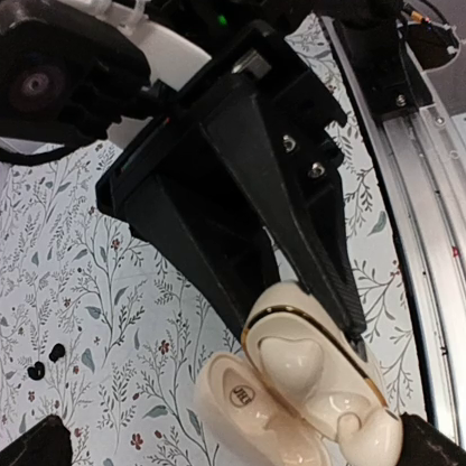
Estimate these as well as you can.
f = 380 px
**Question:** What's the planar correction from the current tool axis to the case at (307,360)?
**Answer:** right by 1.8 centimetres and up by 2.4 centimetres

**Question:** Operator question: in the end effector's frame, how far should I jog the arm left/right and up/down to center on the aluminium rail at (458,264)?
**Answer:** right by 18.8 centimetres and down by 4.5 centimetres

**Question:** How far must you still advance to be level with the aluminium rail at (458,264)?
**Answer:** 18.4 centimetres

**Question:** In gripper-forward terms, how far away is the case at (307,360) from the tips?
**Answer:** 0.7 centimetres

